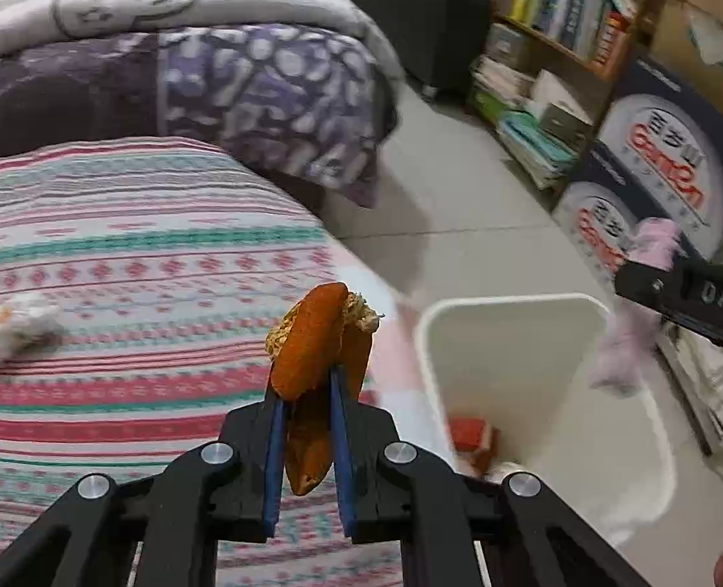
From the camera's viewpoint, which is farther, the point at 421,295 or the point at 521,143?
the point at 521,143

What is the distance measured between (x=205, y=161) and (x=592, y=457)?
513 millimetres

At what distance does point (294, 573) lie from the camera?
17.3cm

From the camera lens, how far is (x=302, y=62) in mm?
421

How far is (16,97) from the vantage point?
11.89 inches

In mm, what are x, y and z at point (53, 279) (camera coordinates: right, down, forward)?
(-233, -9, 240)

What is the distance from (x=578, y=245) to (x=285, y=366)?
3.027ft

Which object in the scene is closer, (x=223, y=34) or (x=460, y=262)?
(x=223, y=34)

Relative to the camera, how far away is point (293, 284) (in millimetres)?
294

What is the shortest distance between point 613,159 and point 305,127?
0.666m

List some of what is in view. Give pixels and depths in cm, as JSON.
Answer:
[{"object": "orange peel", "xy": [317, 356], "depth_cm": 10.3}]

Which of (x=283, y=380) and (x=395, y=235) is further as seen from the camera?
(x=395, y=235)

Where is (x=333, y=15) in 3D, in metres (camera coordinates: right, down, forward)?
(-0.026, -0.382, 0.455)

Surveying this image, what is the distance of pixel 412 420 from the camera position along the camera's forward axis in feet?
0.801

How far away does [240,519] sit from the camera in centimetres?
6.0

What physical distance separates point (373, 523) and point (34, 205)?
0.392 m

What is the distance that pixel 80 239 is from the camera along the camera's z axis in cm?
26.5

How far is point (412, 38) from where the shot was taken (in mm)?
1122
